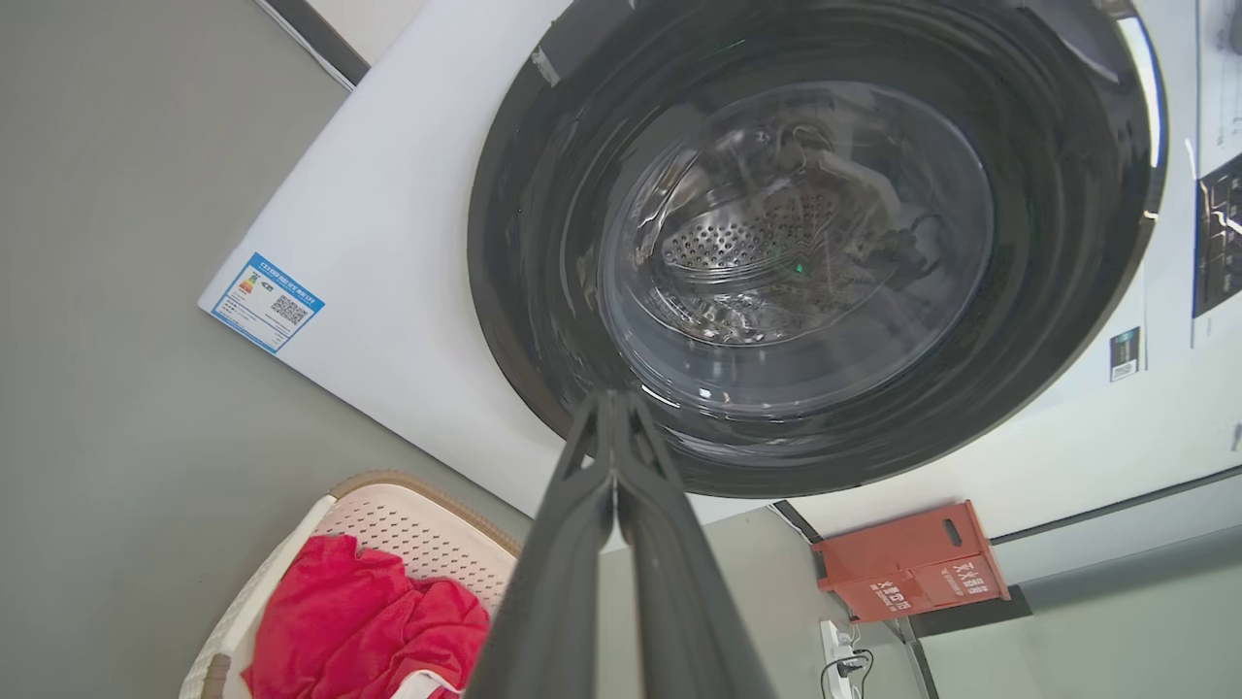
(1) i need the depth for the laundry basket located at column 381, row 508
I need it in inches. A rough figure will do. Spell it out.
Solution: seventeen inches
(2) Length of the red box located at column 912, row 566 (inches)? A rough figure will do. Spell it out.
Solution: sixteen inches
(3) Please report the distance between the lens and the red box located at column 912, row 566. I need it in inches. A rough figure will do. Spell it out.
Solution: forty-seven inches
